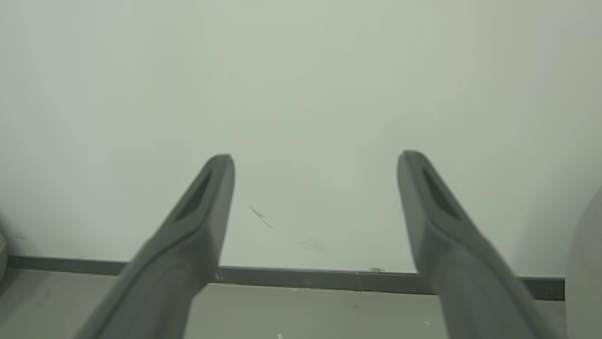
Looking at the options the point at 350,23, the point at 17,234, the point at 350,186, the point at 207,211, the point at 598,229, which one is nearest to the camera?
the point at 207,211

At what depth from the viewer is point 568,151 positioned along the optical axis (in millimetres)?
511

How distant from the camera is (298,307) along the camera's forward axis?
0.773m

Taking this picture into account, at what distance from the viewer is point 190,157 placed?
2.348ft

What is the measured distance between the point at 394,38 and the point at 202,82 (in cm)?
28.8

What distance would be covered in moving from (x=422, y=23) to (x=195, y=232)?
463 mm

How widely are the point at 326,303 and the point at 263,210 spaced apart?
0.206 metres

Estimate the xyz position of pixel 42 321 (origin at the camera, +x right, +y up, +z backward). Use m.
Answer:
(-0.577, -0.340, -0.919)

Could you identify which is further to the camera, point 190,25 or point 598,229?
point 190,25

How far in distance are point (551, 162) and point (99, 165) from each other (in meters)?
0.758

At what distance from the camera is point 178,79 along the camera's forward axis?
0.627m

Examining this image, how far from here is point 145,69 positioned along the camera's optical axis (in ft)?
2.090

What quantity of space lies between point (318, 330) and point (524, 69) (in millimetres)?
511

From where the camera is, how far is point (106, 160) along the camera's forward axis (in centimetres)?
78.5

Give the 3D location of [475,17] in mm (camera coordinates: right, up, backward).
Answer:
(194, 169, -457)

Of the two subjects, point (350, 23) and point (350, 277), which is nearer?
point (350, 23)

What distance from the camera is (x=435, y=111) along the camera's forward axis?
535 millimetres

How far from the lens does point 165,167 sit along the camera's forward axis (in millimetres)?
748

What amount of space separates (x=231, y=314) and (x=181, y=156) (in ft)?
1.040

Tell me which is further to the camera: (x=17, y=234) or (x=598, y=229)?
(x=17, y=234)

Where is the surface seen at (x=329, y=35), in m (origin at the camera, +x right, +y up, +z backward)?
(0.036, 0.170, -0.519)

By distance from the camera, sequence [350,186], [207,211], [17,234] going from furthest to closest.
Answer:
[17,234]
[350,186]
[207,211]

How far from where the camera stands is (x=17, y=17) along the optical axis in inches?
25.82
